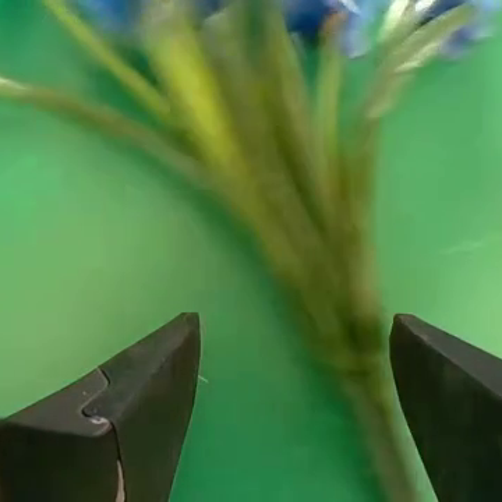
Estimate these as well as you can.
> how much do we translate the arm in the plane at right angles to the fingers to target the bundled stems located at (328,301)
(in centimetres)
1.3 centimetres to the right, 0.3 centimetres up
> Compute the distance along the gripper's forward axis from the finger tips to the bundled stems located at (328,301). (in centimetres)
1.1 centimetres
